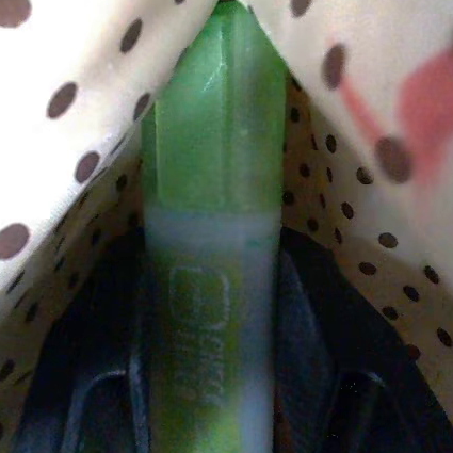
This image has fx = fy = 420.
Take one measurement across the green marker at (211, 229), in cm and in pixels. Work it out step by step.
Actual size ≈ 2.6 cm
Endpoints: (144, 226), (279, 232)
Apparent size = sqrt((279 - 144)^2 + (232 - 226)^2) = 135 px
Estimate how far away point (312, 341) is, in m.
0.064
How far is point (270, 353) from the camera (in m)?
0.081
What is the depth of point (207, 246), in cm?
7.6
